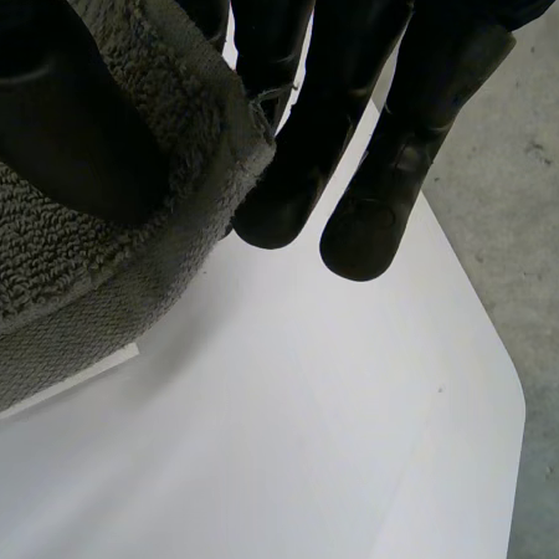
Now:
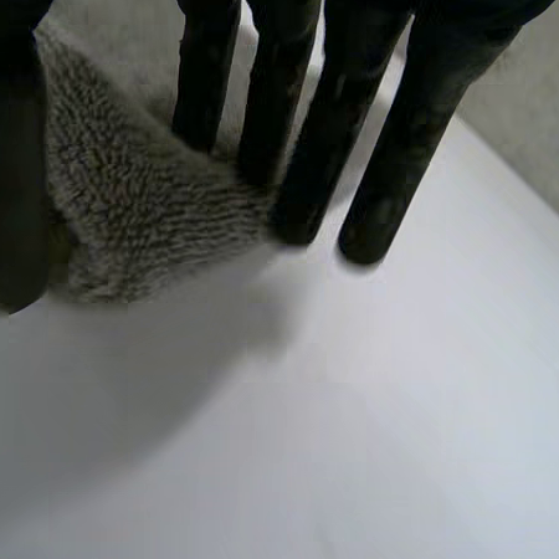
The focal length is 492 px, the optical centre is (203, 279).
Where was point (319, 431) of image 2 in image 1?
out of view
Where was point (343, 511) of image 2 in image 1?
out of view
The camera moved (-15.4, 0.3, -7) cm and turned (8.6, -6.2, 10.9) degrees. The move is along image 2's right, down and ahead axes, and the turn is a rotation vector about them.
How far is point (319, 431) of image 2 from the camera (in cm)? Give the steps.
Same point in image 1: out of view, so can't triangulate
Depth by eye ≈ 16.7 cm
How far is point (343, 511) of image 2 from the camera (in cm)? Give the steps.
Same point in image 1: out of view, so can't triangulate
Depth by eye ≈ 15.3 cm
